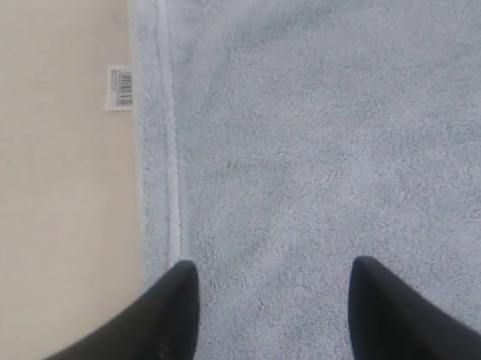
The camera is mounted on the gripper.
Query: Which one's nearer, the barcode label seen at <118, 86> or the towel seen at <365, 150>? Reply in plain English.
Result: Weighing the barcode label seen at <118, 86> against the towel seen at <365, 150> for camera distance, the nearer is the towel.
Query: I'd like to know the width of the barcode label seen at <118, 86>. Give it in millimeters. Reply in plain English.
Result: For the barcode label seen at <118, 86>, the width is 16 millimeters.
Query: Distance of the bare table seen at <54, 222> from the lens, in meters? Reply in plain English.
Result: The depth of the bare table seen at <54, 222> is 0.257 meters.
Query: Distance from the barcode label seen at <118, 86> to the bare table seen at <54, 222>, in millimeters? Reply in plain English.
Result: Between the bare table seen at <54, 222> and the barcode label seen at <118, 86>, the distance is 91 millimeters.
